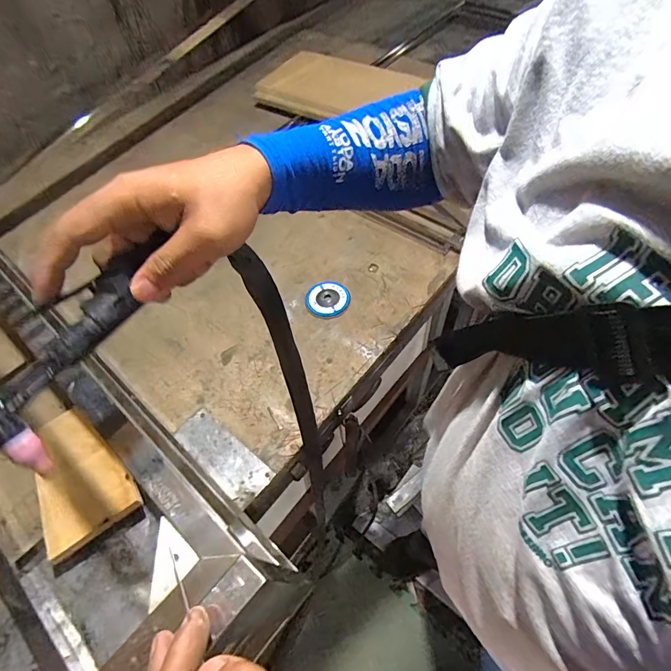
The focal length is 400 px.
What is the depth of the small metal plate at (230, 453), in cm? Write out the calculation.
Edges: (186, 419), (259, 492)
Real span ≈ 17.3 cm
Apparent span = √((259 − 186)² + (492 − 419)²) = 103 px
Depth = focal length × real span ÷ apparent span = 400 × 17.3 ÷ 103 = 67.2 cm
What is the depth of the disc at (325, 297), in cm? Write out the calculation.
Edges: (305, 299), (351, 299)
Real span ≈ 9.6 cm
Apparent span = 351 − 305 = 46 px
Depth = focal length × real span ÷ apparent span = 400 × 9.6 ÷ 46 = 83.5 cm
